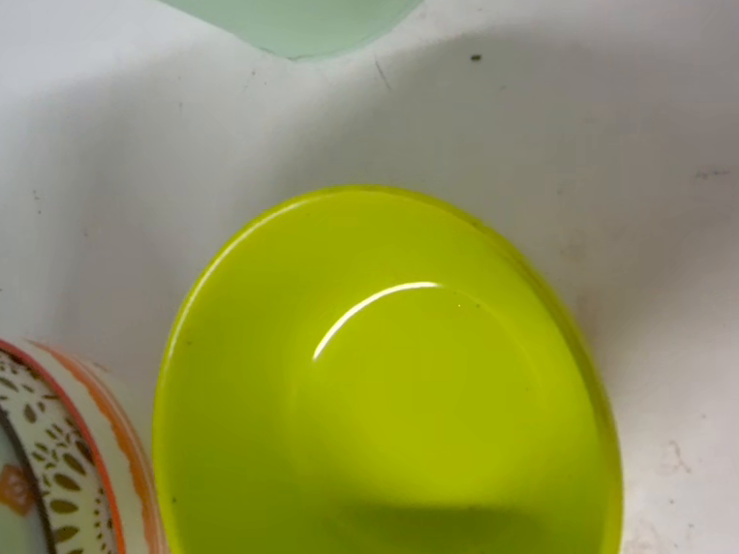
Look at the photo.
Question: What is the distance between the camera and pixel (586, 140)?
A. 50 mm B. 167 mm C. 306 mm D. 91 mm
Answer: B

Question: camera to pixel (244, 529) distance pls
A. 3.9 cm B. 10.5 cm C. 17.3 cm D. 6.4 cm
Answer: C

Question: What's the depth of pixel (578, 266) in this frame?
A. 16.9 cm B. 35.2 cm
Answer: A

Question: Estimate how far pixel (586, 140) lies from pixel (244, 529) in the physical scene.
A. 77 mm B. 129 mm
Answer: B

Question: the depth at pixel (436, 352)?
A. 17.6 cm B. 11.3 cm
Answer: A

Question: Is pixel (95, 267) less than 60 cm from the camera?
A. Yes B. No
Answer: A

